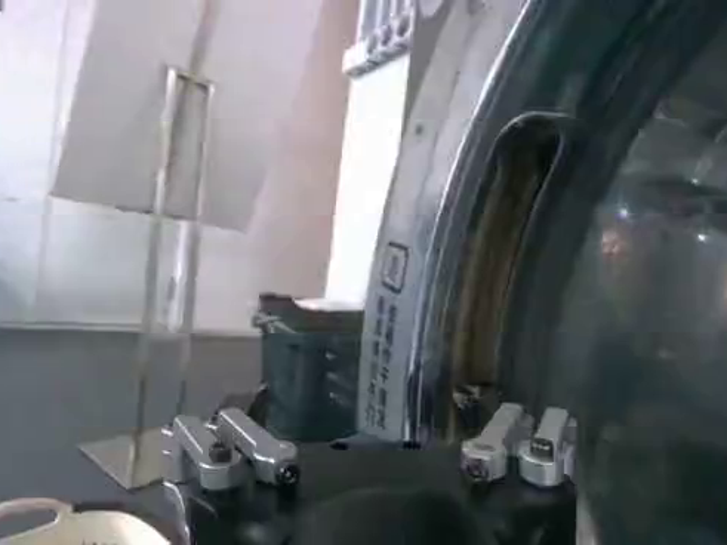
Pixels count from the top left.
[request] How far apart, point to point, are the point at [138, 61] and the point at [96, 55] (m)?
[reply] ~0.09 m
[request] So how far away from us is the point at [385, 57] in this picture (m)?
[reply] ~1.72 m
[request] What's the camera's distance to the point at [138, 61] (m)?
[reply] ~1.19 m
